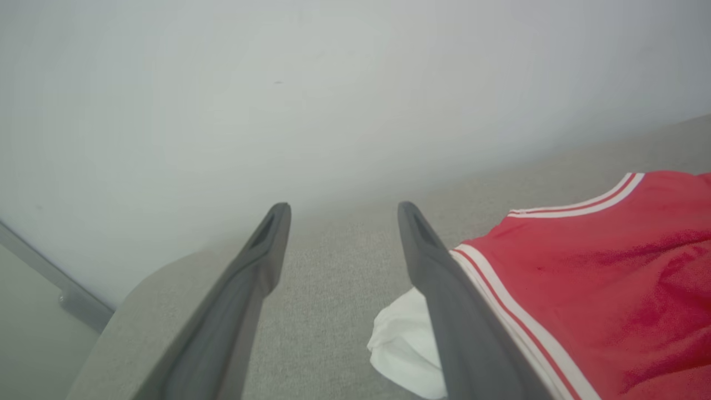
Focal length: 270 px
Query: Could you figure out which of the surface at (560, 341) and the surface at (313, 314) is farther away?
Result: surface at (313, 314)
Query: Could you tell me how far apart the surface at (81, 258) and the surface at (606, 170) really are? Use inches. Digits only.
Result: 38.0
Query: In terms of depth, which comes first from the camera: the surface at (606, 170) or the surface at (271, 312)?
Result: surface at (271, 312)
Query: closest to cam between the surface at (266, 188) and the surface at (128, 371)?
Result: surface at (128, 371)
